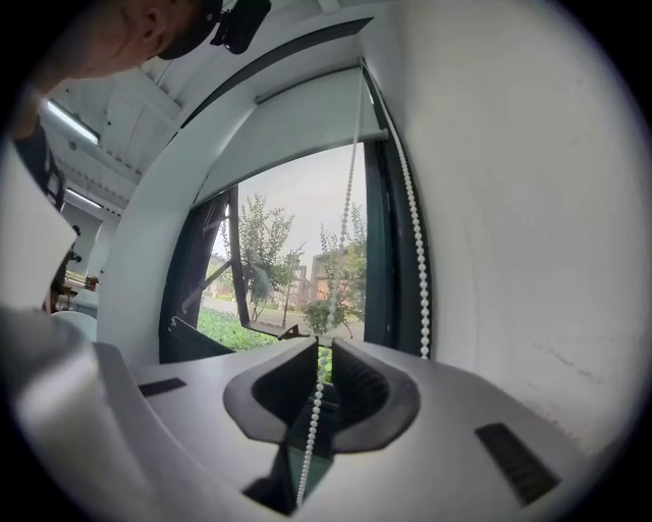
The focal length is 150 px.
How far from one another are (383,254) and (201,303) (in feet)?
2.344

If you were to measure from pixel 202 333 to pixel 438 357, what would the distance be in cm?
49.2

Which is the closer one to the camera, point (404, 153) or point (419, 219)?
point (419, 219)

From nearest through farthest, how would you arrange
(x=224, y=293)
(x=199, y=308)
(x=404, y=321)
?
(x=404, y=321) < (x=199, y=308) < (x=224, y=293)

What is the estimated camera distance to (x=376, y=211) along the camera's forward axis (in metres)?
0.250

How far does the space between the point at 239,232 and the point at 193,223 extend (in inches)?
8.21

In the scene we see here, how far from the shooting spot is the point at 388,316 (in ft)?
0.647

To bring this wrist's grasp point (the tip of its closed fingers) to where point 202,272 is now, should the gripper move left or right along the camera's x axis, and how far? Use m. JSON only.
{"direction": "left", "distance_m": 0.523}

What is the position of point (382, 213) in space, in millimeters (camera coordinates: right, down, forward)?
(91, -80, 244)

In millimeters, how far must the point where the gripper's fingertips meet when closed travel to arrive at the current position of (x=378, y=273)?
142

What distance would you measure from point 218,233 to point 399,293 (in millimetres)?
750

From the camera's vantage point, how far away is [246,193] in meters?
0.645

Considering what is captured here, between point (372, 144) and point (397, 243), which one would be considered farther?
point (372, 144)

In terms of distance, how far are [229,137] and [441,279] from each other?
1.066 metres

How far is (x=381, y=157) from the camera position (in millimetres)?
283

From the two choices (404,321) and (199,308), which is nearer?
(404,321)

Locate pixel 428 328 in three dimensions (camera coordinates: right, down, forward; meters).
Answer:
(0.110, 0.074, 0.144)

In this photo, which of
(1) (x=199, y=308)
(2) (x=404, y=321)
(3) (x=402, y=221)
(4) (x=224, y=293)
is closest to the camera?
(2) (x=404, y=321)

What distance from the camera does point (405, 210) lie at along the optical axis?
193mm

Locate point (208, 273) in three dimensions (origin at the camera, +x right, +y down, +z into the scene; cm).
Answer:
(-52.1, 5.4, 56.8)

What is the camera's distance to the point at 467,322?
86 millimetres

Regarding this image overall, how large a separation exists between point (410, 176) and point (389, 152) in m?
0.076

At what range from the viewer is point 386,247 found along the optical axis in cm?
22.6

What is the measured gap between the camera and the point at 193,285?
0.492 metres

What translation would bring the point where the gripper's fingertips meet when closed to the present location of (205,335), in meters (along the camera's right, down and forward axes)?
(-0.309, 0.138, 0.203)

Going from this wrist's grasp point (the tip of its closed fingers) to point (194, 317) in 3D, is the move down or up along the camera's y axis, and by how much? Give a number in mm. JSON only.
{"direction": "down", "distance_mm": 176}

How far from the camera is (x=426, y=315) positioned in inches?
5.86
